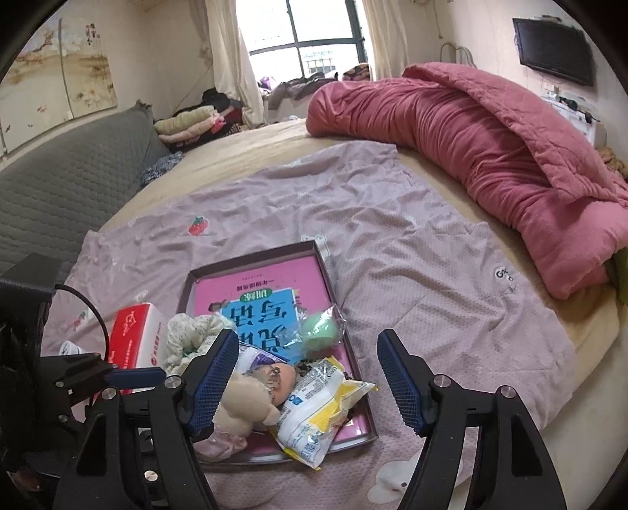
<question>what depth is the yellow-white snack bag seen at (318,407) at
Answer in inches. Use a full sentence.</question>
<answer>The yellow-white snack bag seen at (318,407) lies at roughly 7.6 in from the camera.</answer>
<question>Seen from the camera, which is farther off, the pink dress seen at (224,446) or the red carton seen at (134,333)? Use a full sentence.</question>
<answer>Of the pink dress seen at (224,446) and the red carton seen at (134,333), the one sitting further away is the red carton.</answer>
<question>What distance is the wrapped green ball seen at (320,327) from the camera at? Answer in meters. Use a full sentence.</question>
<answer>From the lens, the wrapped green ball seen at (320,327) is about 0.259 m away.</answer>
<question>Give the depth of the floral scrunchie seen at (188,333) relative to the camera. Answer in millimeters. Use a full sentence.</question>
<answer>The floral scrunchie seen at (188,333) lies at roughly 240 mm from the camera.</answer>
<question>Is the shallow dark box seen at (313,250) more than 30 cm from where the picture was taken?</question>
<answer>yes</answer>
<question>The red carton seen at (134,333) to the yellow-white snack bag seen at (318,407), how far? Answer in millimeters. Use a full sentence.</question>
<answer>distance from the red carton seen at (134,333) to the yellow-white snack bag seen at (318,407) is roughly 234 mm</answer>
